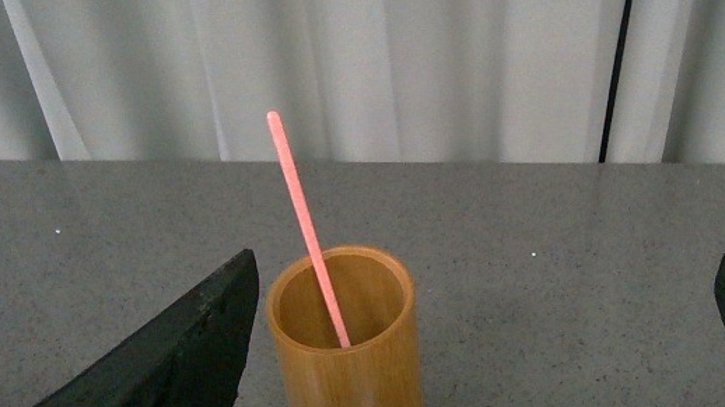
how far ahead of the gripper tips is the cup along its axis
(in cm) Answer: 9.6
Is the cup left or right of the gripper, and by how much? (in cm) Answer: left 4.5
